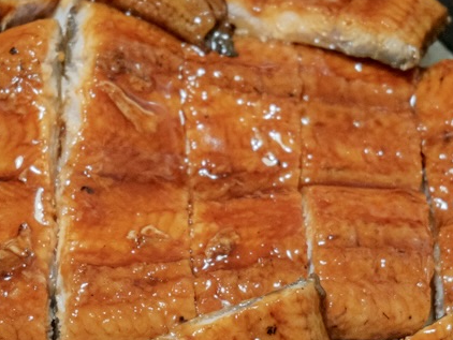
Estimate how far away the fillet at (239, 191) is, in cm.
59.8
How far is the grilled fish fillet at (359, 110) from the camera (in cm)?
60.9
